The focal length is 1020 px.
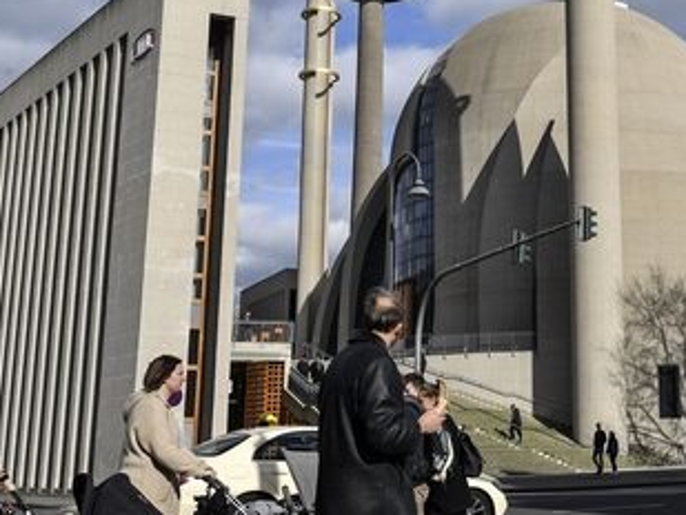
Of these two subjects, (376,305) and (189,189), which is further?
(189,189)

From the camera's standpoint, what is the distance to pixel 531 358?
4795cm

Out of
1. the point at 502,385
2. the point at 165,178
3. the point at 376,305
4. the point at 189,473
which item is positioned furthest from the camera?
the point at 502,385

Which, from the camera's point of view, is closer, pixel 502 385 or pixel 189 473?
pixel 189 473

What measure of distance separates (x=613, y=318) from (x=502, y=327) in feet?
30.2

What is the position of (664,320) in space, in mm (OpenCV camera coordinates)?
(14762, 2906, 45811)

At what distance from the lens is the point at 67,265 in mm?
32321

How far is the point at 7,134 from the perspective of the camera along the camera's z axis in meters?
40.8

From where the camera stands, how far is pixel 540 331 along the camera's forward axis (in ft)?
160

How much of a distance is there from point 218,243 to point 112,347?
12.6 feet

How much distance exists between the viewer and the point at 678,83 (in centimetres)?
5605

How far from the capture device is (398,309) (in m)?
4.82

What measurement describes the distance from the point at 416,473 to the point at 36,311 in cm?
3010

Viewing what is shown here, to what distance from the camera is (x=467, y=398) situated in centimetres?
4654

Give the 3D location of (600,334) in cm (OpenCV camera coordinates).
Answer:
(1132, 337, 4418)

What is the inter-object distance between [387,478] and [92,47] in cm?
3039

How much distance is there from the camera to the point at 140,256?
26.6 meters

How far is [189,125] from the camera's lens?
27229 millimetres

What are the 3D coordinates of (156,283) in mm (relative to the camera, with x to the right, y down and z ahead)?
(-4630, 644, 26237)

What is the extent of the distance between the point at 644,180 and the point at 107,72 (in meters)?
28.9

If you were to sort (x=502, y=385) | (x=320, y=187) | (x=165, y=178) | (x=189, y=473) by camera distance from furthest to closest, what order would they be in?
(x=320, y=187) → (x=502, y=385) → (x=165, y=178) → (x=189, y=473)

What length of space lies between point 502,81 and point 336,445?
59391 mm
